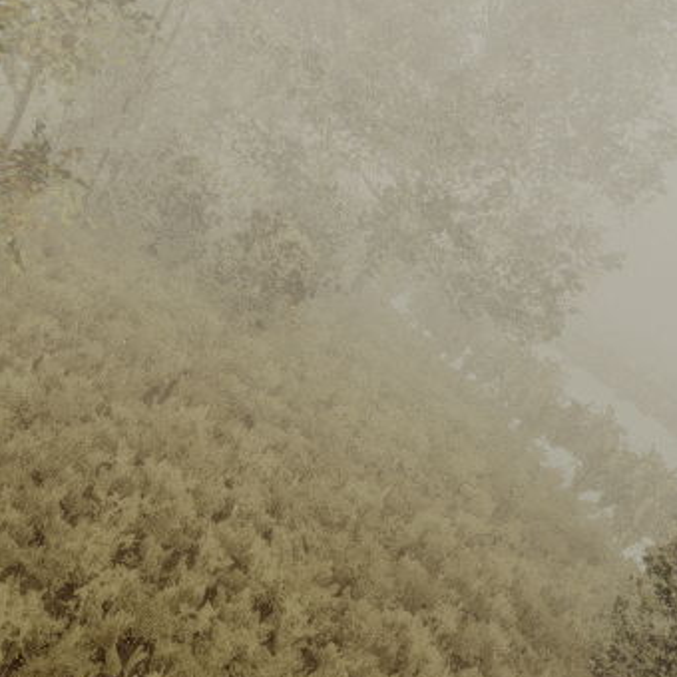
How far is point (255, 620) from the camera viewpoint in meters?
6.65

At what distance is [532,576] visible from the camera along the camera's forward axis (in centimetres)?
996

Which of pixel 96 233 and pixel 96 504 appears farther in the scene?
pixel 96 233

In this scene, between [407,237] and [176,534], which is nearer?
[176,534]

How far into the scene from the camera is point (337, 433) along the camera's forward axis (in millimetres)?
10522

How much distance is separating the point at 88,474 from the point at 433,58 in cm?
1387

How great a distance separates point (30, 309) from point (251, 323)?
4613 mm

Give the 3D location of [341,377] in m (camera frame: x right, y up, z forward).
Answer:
(0.04, -0.70, 13.16)

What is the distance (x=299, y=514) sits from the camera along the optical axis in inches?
331

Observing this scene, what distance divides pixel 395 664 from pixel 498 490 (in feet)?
17.1

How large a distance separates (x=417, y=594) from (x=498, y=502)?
472cm

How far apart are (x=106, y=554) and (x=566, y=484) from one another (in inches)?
528

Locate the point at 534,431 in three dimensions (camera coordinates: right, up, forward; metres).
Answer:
(4.91, -2.20, 16.75)

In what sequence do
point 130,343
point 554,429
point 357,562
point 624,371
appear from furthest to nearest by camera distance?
point 624,371, point 554,429, point 130,343, point 357,562

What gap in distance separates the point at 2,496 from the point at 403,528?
5680 millimetres

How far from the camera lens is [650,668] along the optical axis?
7.55 meters

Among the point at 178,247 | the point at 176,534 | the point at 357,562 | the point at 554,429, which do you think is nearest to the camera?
the point at 176,534

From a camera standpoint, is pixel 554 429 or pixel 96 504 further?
pixel 554 429

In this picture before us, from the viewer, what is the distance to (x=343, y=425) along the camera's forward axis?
35.8 ft

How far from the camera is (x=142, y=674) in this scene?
5842 mm

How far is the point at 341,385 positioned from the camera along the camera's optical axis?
1282 cm

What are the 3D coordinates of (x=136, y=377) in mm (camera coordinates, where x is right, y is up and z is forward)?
(-2873, -499, 9108)

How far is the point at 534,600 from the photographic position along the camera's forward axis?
9.39m
